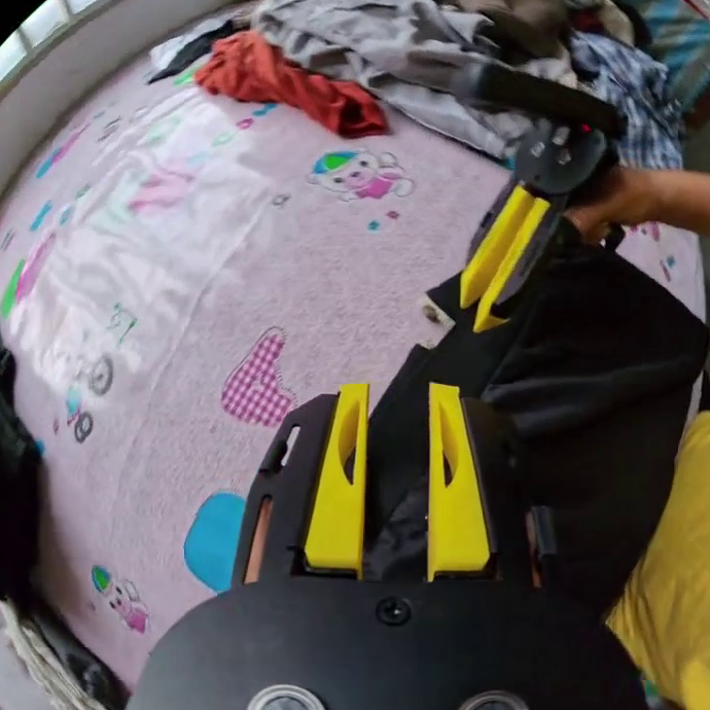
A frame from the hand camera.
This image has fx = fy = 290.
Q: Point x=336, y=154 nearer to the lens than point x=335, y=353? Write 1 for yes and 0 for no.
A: 0
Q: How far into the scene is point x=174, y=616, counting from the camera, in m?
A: Around 0.283 meters.
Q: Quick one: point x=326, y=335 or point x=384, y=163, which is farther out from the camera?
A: The more distant is point x=384, y=163.
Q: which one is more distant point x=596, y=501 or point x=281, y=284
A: It's point x=281, y=284.
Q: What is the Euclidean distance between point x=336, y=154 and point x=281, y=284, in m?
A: Best guess: 0.271 meters.
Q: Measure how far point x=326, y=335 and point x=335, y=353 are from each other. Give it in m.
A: Around 0.026 meters.
